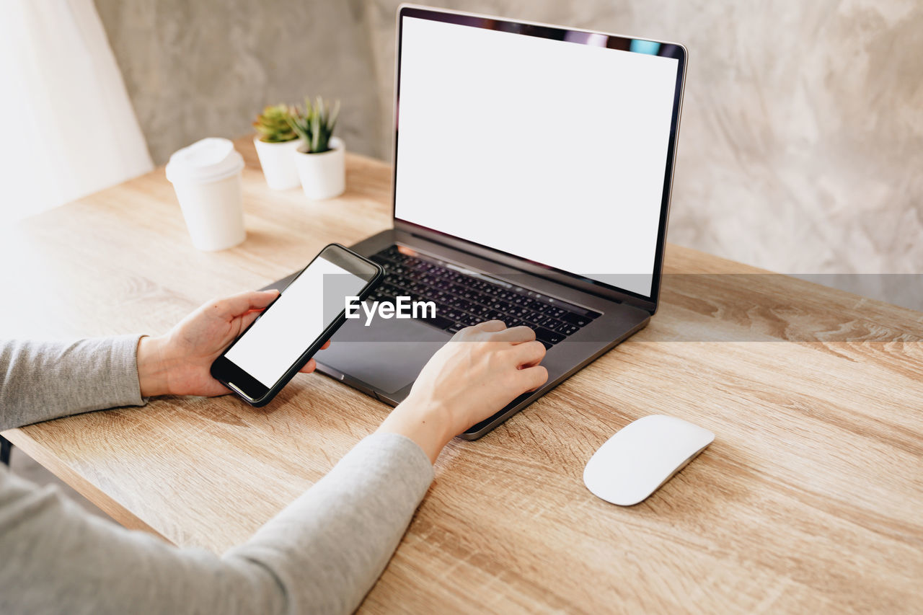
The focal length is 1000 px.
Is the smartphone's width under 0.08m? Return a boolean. true
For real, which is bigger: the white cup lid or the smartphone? smartphone
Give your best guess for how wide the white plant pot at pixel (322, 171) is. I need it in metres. 0.069
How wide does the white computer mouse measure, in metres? 0.051
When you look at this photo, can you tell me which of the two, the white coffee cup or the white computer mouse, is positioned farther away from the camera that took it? white coffee cup
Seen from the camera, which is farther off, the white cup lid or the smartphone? white cup lid
